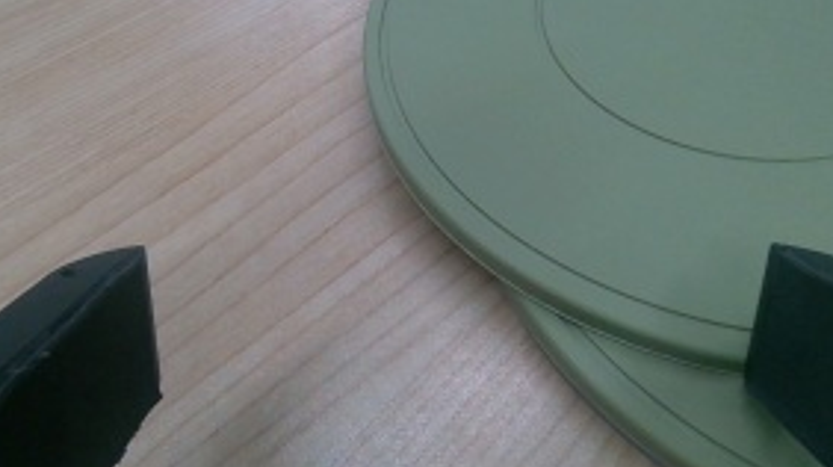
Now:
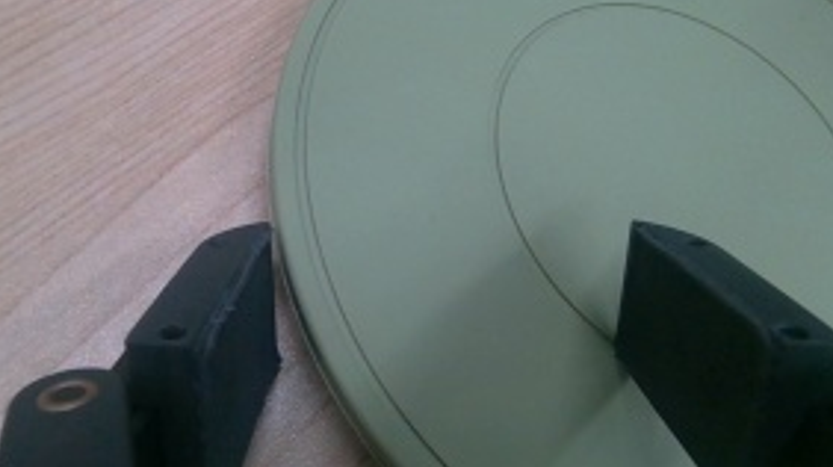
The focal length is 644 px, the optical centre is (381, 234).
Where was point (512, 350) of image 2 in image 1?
[536, 122]
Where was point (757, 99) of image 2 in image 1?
out of view
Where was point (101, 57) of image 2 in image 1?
out of view
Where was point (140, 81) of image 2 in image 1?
[295, 6]
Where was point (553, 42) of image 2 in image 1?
out of view
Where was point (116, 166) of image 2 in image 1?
[274, 51]
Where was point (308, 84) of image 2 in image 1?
out of view
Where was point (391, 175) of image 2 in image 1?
[452, 23]
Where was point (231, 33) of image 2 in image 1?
out of view
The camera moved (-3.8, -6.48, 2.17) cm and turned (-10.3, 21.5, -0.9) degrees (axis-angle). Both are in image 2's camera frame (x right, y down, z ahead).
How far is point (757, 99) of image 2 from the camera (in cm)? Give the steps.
Match in image 1: out of view, so can't triangulate
Depth ≈ 13.2 cm
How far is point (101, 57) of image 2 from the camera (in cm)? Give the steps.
Match in image 1: out of view, so can't triangulate
Depth ≈ 12.2 cm
